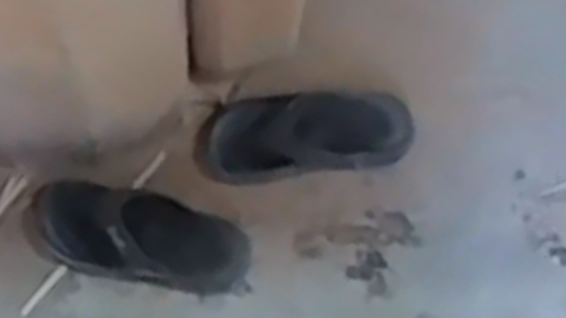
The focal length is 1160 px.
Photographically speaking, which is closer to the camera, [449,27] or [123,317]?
[123,317]

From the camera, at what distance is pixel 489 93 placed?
1.69 m

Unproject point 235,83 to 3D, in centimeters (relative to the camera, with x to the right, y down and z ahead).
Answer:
(-6.7, -10.5, 161.9)

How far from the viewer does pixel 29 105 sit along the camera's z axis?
1.39m

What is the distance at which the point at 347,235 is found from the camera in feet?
5.17

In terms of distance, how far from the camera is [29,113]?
1.43 m

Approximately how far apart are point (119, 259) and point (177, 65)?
262 mm

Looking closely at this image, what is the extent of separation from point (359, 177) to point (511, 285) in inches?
10.04

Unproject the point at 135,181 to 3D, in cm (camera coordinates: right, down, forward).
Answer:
(-20.0, 3.0, 156.4)

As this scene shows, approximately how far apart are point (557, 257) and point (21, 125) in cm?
75.0

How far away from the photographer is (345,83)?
5.438 feet

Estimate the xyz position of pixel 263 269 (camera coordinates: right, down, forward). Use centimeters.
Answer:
(-2.7, 14.7, 154.9)

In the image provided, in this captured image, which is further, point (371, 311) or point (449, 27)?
point (449, 27)

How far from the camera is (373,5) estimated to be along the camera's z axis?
166.0 centimetres

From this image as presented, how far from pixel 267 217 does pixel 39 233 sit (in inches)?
12.06

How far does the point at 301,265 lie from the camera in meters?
1.56

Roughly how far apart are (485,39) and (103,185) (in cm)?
59.1

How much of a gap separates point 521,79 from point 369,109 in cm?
24.5

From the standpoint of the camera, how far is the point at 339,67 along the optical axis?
5.412 ft

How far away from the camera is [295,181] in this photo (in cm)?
158.9
